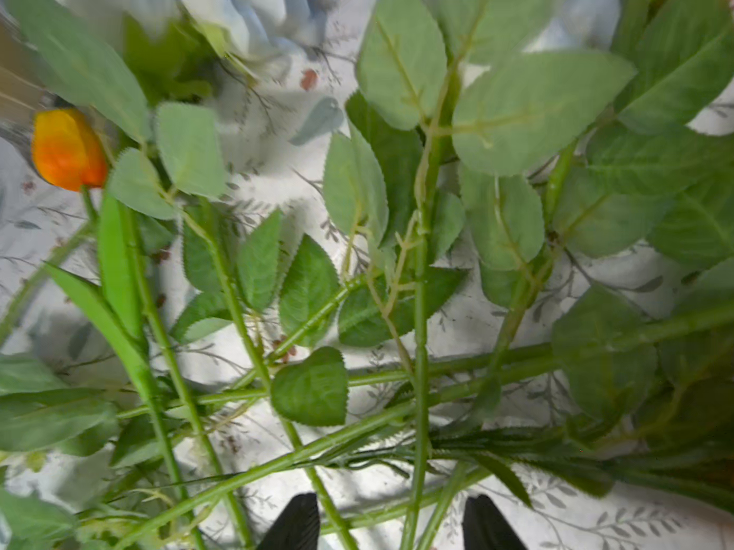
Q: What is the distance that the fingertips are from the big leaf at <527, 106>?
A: Roughly 113 millimeters.
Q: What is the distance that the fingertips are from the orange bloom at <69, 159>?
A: Roughly 243 millimeters.
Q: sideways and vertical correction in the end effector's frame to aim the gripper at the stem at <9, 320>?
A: Left 273 millimeters; down 30 millimeters.
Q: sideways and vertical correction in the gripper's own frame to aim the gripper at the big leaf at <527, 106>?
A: Right 38 millimeters; up 91 millimeters.
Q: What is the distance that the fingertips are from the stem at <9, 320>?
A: Roughly 316 millimeters.
